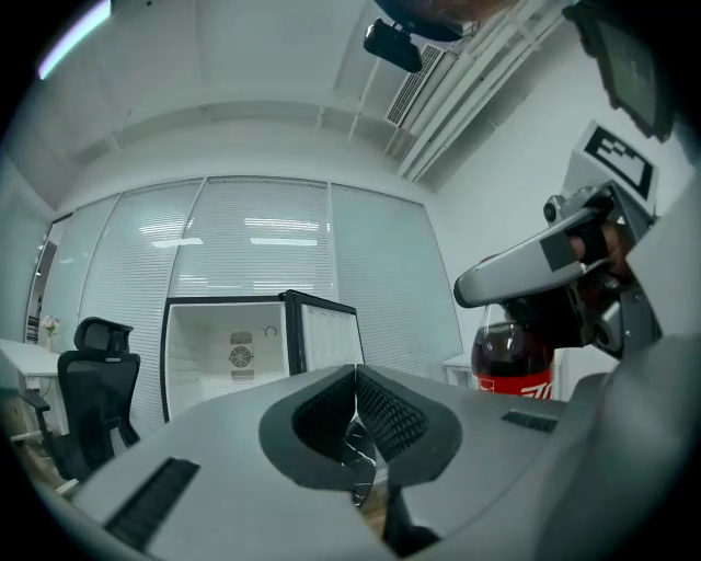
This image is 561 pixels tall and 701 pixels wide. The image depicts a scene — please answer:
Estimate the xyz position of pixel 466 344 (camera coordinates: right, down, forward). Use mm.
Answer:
(988, 550, 1218)

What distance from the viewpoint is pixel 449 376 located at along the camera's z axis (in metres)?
1.049

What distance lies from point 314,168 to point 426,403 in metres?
1.772

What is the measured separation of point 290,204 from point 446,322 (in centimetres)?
158.8

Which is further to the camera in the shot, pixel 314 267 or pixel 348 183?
pixel 348 183

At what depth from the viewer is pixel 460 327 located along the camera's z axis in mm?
1299

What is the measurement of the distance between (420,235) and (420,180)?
97.4 cm

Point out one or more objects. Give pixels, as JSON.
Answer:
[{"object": "bottle", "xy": [513, 356]}]

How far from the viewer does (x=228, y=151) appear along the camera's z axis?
1144 millimetres

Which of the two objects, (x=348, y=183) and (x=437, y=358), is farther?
(x=348, y=183)

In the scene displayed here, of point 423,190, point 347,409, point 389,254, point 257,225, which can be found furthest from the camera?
point 423,190

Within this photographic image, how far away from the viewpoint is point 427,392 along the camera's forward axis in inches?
2.75

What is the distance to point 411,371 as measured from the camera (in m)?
1.020

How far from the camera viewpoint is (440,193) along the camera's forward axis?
5.644 ft

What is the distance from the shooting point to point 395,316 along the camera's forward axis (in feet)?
3.704

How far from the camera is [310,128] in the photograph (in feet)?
5.226

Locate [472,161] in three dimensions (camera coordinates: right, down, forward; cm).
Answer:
(127.4, -126.3, 128.9)

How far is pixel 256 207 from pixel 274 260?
1.572 ft
